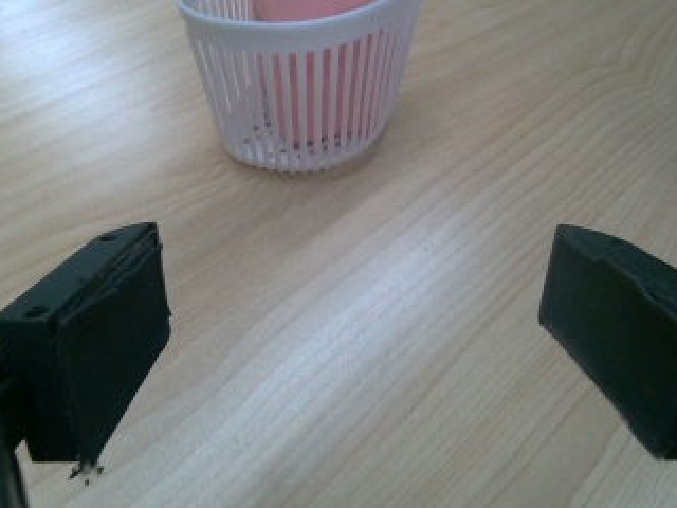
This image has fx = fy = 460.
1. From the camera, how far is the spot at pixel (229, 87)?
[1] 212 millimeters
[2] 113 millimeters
1
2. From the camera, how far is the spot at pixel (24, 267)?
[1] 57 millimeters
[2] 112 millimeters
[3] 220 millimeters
3
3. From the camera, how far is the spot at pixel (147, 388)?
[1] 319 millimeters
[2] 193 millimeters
2
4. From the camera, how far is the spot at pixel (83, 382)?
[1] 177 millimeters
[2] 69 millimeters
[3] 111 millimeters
2
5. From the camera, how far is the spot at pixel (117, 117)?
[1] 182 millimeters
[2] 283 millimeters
2
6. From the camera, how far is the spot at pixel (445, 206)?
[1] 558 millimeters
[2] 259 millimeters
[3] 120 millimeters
2
